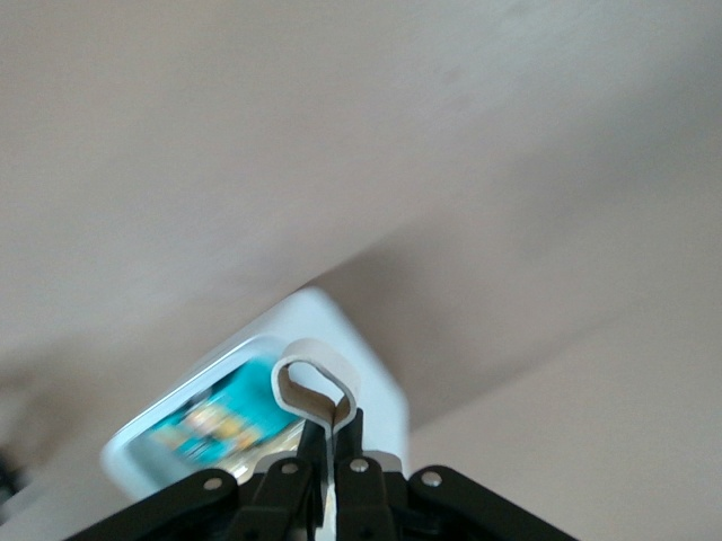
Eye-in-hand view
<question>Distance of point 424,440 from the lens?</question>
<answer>About 37.6 cm.</answer>
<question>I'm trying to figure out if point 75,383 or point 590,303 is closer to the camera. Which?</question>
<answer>point 590,303</answer>
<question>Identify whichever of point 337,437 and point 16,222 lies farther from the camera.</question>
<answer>That would be point 16,222.</answer>
